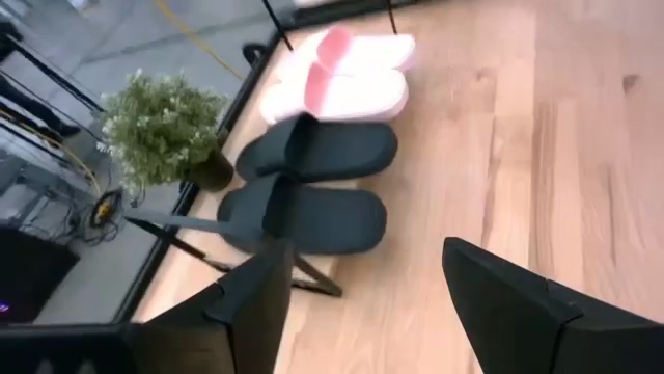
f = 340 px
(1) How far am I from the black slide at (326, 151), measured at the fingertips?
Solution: About 34.4 cm
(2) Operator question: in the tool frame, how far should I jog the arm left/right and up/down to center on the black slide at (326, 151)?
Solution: Left by 2.3 cm, down by 4.8 cm
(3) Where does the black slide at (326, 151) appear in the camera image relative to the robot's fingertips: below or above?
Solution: Above
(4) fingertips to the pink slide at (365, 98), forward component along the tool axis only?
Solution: About 38.4 cm
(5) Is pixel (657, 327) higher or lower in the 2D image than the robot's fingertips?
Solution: Lower
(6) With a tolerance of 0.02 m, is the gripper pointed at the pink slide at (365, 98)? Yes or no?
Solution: No
